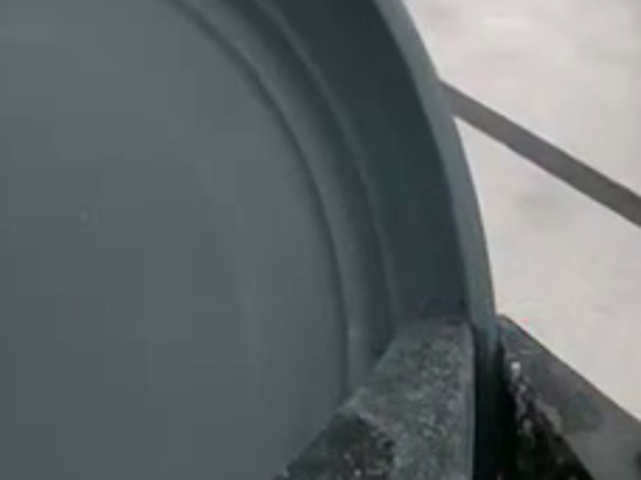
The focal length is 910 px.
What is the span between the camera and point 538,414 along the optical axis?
0.252 ft

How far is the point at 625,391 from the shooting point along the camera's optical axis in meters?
1.314

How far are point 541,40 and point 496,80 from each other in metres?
0.192

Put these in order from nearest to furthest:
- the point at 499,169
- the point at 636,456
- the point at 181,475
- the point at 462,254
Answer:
the point at 636,456 → the point at 462,254 → the point at 181,475 → the point at 499,169

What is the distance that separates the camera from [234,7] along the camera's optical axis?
0.457 ft

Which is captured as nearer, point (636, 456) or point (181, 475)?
point (636, 456)

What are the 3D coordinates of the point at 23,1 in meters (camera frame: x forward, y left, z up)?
(0.150, 0.049, 0.039)

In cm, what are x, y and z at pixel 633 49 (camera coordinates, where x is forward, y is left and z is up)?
(190.5, -67.7, 41.2)

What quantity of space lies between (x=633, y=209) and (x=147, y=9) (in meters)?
1.540

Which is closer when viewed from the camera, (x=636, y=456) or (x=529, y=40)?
(x=636, y=456)

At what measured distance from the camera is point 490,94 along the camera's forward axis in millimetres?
1797

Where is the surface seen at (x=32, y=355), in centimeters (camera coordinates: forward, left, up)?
(15.0, 4.6, -1.8)

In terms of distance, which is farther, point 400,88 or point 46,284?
point 46,284

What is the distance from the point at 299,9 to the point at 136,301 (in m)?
0.052

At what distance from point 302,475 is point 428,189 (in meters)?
0.062

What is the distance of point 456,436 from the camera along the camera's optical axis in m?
0.072

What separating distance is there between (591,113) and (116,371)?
1.725 metres

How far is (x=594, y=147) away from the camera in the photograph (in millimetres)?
1685

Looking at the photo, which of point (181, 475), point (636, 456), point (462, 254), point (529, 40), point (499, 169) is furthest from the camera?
point (529, 40)

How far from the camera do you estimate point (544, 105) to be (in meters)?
1.775

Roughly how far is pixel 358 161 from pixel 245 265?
0.024 m

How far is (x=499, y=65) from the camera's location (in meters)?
1.866

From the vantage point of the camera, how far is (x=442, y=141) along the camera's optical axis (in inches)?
4.50
